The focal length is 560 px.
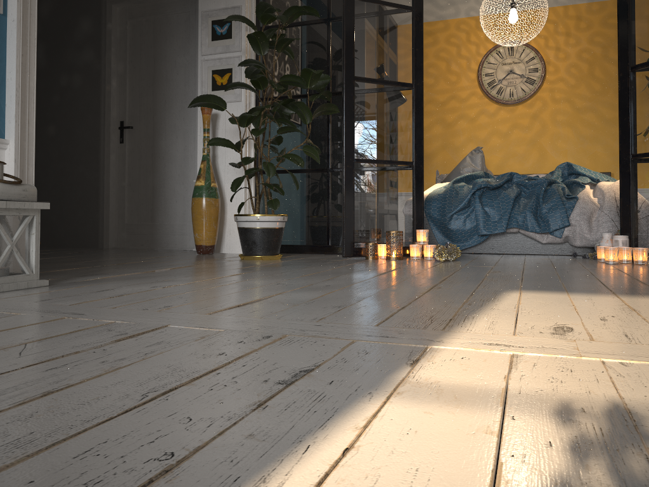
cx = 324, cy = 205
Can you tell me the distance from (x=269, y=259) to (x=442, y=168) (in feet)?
11.6

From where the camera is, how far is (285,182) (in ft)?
14.4

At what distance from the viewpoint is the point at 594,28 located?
19.9ft

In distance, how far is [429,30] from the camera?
21.9 ft

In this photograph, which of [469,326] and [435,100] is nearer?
[469,326]

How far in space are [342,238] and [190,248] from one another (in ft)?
5.73

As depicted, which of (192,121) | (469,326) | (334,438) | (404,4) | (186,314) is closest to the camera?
(334,438)

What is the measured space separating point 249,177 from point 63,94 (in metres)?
2.55

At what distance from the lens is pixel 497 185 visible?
4.32m

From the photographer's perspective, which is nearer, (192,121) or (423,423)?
(423,423)

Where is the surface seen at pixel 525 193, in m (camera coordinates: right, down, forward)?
(1.57, -0.09, 4.36)

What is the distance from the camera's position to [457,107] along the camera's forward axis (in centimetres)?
655

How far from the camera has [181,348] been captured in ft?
3.65

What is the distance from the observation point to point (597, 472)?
0.57 meters

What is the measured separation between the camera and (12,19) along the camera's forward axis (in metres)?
2.40

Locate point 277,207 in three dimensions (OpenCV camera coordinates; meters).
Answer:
(-0.30, 0.01, 3.64)

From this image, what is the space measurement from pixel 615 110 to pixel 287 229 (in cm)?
395

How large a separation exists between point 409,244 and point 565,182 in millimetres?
1463

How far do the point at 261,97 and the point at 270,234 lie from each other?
53.4 inches

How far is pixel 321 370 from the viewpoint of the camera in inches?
37.7

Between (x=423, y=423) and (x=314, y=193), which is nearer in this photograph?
(x=423, y=423)

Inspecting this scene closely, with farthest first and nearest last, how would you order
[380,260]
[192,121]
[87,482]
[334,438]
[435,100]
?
[435,100] > [192,121] > [380,260] > [334,438] > [87,482]

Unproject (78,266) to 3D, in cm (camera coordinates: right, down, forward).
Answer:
(-134, 34, 306)
